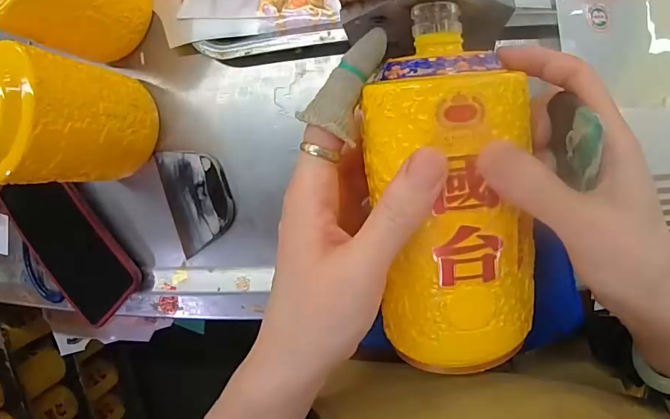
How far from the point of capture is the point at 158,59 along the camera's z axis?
1.167 ft

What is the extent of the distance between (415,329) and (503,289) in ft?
0.161

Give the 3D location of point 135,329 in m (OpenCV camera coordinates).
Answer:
(-0.329, 0.202, 0.686)

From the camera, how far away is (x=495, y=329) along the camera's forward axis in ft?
0.708

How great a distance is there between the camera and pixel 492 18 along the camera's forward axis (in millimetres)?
305

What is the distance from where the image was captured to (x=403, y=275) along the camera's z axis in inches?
8.83

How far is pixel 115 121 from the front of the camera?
29.6cm

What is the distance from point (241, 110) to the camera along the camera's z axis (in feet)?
1.152

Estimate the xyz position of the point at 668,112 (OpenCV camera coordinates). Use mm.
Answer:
(255, -70, 278)

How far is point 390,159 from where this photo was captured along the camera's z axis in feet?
0.671

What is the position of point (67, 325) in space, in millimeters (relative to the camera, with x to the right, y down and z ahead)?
(-471, 212, 687)

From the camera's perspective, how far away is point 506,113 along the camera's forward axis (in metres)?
0.192

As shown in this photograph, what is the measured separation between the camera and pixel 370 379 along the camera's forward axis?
0.945 feet
